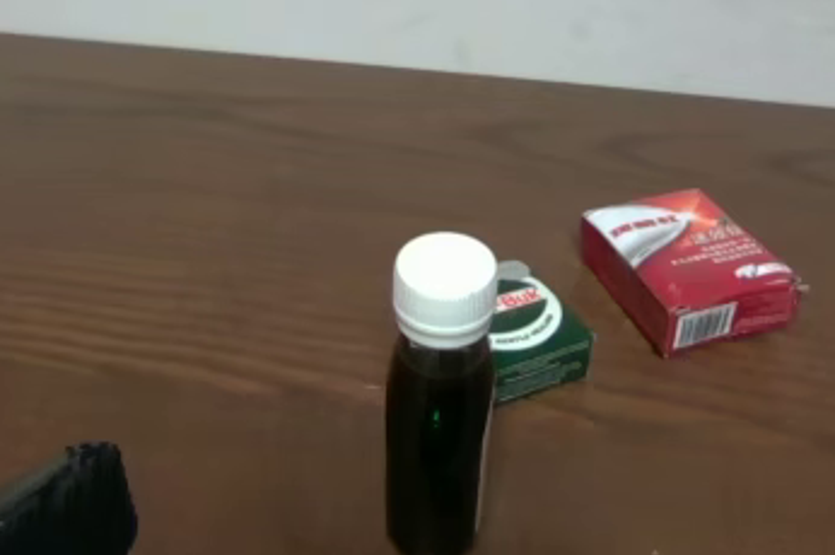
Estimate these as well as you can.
[request] Comparing closeness to the camera, which of these claims is accurate: the green packet @ x=539, y=334 is nearer or the small dark bottle @ x=442, y=273 is nearer?
[reply] the small dark bottle is nearer
[request] A robot ignoring depth compares the image sizes of the small dark bottle @ x=442, y=273 and the green packet @ x=539, y=334. Would it underestimate or overestimate the true size of the green packet @ x=539, y=334 relative to the small dark bottle @ x=442, y=273?
[reply] underestimate
